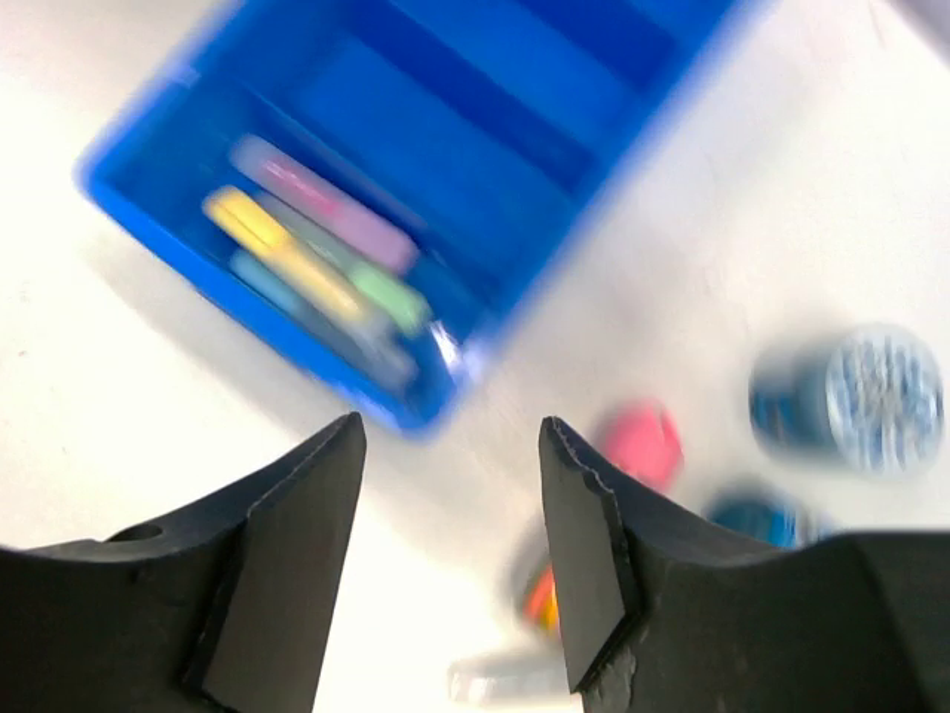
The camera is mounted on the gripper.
If the yellow highlighter at [232, 208] were knocked straight sideways toward the farther of the photo's left and right edges, which edge would it head for, left or right?
A) left B) right

B)

Which side of the image centre has room free of the pink highlighter at [264, 164], right or left?
A) left B) right

B)

